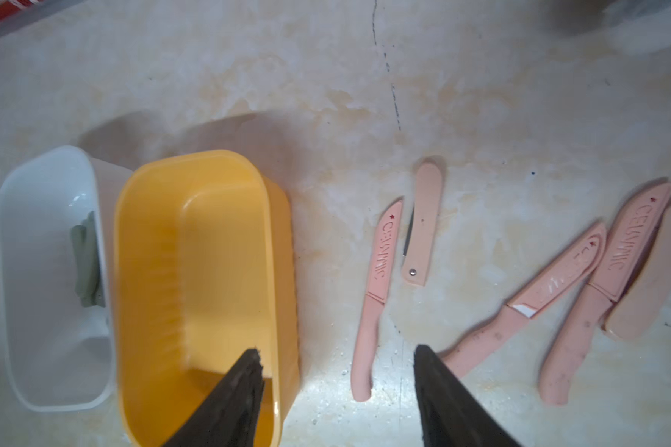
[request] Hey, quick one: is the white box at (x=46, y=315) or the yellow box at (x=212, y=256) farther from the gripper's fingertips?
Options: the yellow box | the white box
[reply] the white box
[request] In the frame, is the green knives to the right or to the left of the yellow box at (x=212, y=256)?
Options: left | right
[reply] left
